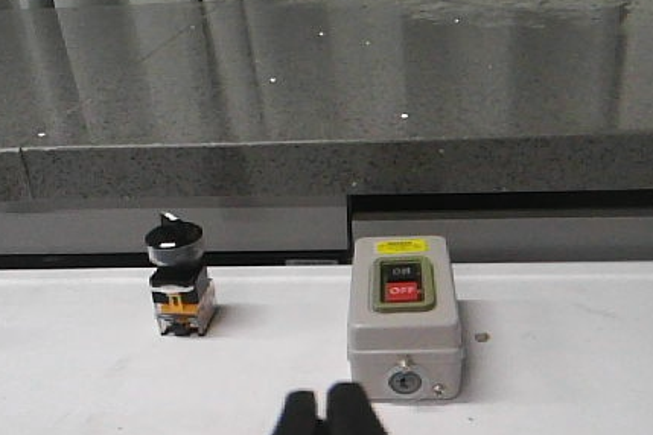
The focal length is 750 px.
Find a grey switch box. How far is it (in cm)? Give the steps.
Position in the image: (405, 352)
Endpoints: (349, 318), (458, 318)
Apparent size = 458 - 349 = 109 px
Real size ~ 5.5 cm
Depth = focal length * real size / apparent size = 750 * 5.5 / 109 = 37.8 cm
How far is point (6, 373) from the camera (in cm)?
44.6
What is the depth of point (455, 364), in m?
0.38
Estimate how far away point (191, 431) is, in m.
0.39
